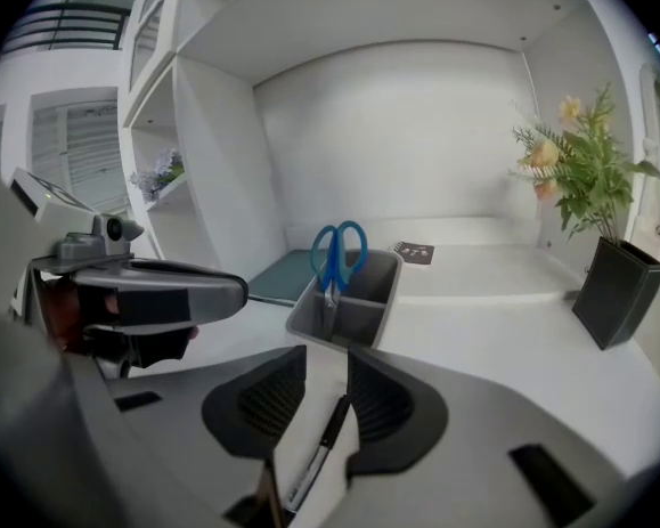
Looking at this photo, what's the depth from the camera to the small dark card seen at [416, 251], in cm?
33.9 cm.

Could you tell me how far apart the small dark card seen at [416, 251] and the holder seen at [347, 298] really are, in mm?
241 mm.

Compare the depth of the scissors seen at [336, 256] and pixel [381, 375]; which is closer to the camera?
Pixel [381, 375].

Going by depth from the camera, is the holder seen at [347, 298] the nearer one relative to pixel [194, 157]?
Yes.

